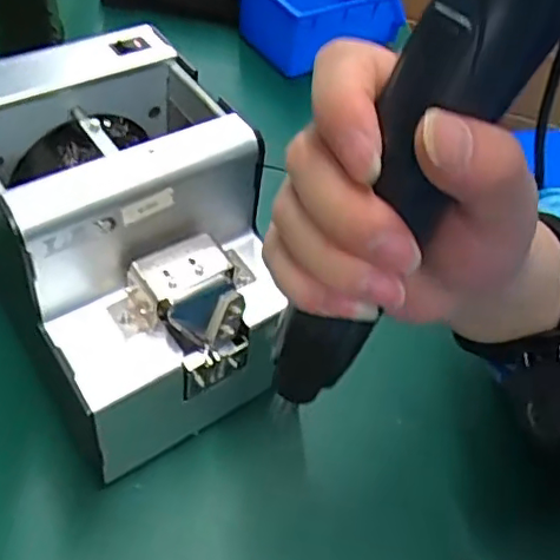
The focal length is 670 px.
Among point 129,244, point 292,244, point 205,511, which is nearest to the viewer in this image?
point 292,244

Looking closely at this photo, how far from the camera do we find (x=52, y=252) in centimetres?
29.3

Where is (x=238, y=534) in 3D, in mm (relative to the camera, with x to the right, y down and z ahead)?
(-21, 131, 362)

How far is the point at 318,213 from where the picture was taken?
210 mm

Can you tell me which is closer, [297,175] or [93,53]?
[297,175]

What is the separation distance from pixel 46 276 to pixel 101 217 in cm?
3.6

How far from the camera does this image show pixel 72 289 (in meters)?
0.316

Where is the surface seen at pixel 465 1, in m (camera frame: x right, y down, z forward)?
(0.050, -0.074, 0.172)

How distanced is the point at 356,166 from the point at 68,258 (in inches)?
6.27

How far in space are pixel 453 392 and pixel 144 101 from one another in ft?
0.816

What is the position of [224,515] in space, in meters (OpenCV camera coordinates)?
(-0.029, 0.122, 0.366)

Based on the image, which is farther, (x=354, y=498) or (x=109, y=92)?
(x=354, y=498)

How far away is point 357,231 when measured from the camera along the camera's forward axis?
0.205 metres

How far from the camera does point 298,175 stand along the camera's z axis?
8.40 inches

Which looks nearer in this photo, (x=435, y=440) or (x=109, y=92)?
(x=109, y=92)

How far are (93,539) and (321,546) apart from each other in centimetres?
11.7

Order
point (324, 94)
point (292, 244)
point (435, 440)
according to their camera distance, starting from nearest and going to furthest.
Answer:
point (324, 94), point (292, 244), point (435, 440)

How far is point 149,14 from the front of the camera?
65.1 centimetres

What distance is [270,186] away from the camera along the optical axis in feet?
1.663

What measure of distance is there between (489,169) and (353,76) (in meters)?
0.050

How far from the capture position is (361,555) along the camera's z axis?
37.1 centimetres

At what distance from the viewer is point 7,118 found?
327 mm

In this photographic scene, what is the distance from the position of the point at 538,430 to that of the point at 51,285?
0.284 m
